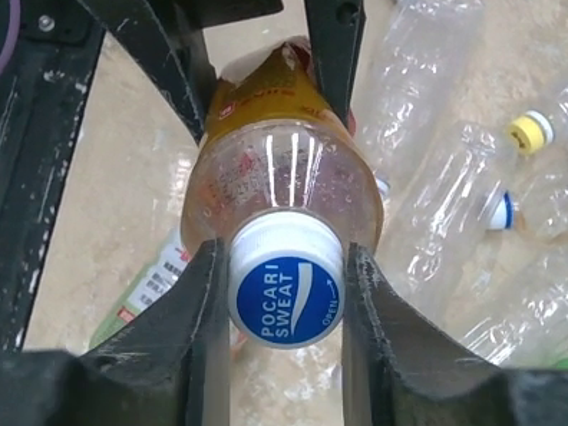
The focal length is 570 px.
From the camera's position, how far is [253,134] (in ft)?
0.53

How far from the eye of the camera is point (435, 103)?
1.447ft

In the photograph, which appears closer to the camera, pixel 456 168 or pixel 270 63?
pixel 270 63

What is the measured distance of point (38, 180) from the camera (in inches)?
18.19

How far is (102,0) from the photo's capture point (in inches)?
6.98

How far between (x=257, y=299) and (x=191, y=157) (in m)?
0.38

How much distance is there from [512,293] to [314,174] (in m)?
0.29

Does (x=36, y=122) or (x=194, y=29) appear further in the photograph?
(x=36, y=122)

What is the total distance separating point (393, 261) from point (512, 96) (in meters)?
0.20

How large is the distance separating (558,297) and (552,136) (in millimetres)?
127

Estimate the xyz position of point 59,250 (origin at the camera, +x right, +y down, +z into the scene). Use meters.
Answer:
(-0.177, 0.029, 0.450)

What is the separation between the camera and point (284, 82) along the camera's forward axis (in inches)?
7.73

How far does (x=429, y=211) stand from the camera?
41.2cm

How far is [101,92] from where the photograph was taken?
0.49 metres

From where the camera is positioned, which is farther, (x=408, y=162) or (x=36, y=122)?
(x=36, y=122)

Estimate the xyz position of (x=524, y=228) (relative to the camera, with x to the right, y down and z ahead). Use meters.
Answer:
(0.192, 0.013, 0.446)

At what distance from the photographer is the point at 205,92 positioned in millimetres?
227

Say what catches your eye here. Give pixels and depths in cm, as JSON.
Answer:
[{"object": "yellow cap", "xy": [528, 131], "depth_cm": 42.6}]
